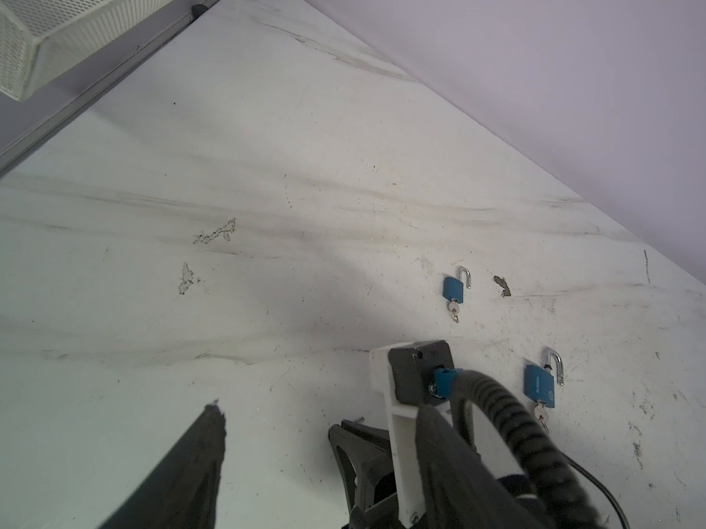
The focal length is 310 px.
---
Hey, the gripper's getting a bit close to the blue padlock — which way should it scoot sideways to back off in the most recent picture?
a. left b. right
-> a. left
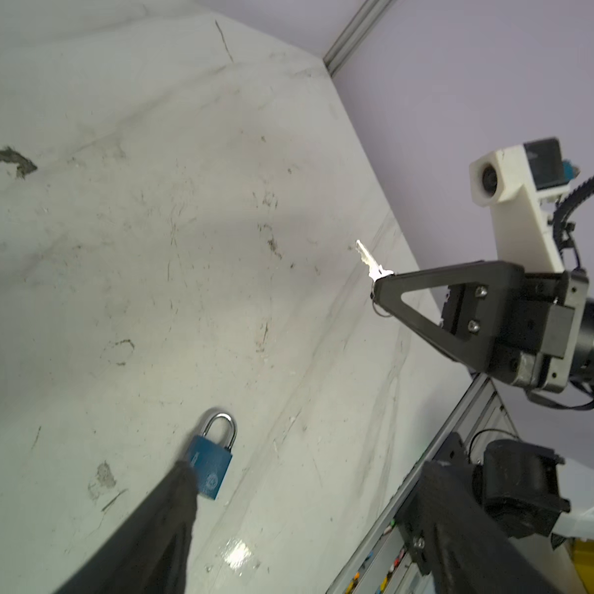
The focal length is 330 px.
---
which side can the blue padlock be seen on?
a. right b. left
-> b. left
